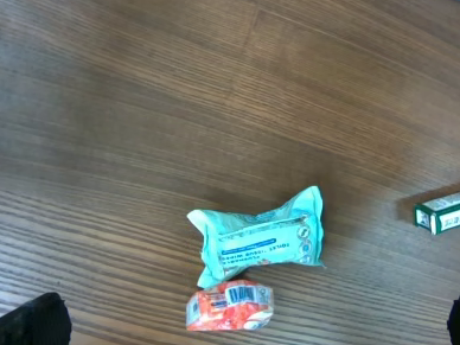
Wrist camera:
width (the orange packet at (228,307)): 3.9 cm.
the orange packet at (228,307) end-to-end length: 7.4 cm.
